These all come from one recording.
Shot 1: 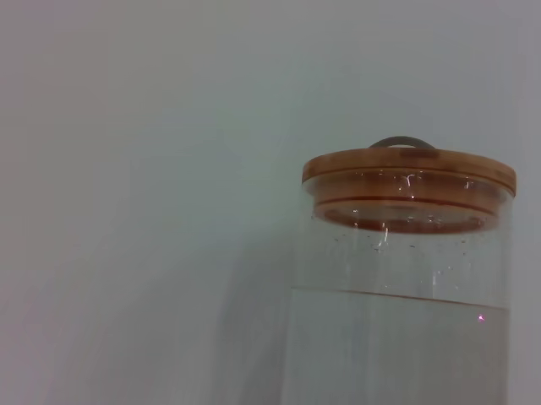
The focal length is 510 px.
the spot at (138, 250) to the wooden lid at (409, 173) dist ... 25.0 centimeters
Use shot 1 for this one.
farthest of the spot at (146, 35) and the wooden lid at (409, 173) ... The spot at (146, 35)
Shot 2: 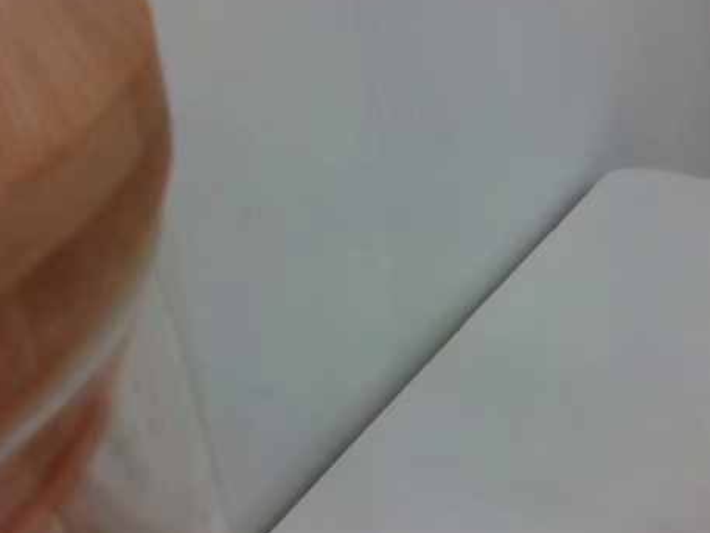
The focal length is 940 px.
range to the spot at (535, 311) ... 60.0 centimeters
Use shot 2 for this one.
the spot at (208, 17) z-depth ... 35.2 centimeters
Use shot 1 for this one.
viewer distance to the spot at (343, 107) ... 49.7 centimeters
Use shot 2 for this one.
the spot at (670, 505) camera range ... 45.0 centimeters
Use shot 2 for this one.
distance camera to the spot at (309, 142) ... 42.2 centimeters
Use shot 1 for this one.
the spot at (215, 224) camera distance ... 46.3 centimeters
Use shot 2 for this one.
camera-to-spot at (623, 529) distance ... 43.8 centimeters
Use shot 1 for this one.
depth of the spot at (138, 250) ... 45.1 centimeters
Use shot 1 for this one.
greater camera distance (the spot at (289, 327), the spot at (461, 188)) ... The spot at (289, 327)
